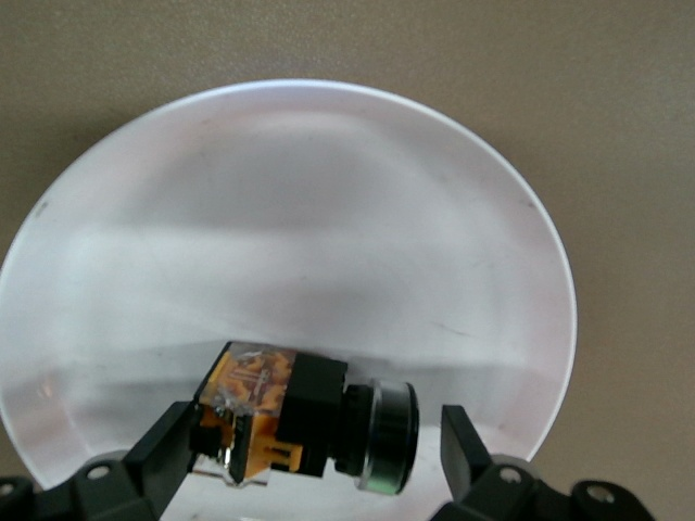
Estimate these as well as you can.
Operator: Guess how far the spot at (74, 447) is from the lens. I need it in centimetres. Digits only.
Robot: 14
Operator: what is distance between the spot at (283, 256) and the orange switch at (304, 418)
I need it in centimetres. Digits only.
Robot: 5
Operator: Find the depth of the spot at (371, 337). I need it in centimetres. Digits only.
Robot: 15
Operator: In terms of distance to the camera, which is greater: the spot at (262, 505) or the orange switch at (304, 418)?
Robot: spot at (262, 505)
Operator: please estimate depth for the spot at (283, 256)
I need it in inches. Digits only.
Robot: 6
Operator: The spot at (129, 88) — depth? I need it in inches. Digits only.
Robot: 5
